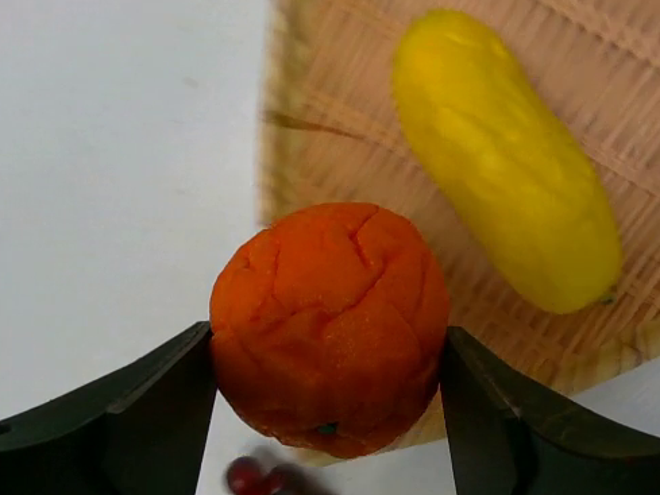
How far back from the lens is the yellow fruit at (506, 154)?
17.9 centimetres
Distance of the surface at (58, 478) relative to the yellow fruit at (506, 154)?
15.9 centimetres
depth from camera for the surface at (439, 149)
18.9 centimetres
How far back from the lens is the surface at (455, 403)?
12.4 centimetres
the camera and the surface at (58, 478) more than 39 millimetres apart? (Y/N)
Y
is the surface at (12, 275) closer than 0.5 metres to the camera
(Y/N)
Y
